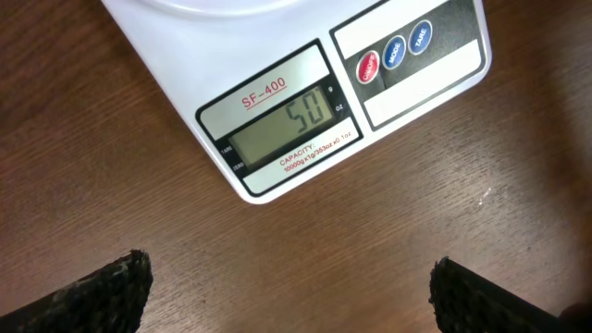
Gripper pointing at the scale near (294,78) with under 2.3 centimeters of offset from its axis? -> No
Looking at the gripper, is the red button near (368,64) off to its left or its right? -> Right
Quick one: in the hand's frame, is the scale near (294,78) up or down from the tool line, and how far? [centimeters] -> Up by 4.7 centimeters
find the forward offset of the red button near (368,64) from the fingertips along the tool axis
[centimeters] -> About 8.3 centimeters
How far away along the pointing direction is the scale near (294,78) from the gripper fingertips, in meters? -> About 0.077 meters
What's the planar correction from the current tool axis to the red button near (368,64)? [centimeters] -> Right by 3.6 centimeters, up by 5.3 centimeters
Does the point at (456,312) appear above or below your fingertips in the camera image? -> Below
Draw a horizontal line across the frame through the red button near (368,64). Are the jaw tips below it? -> Yes
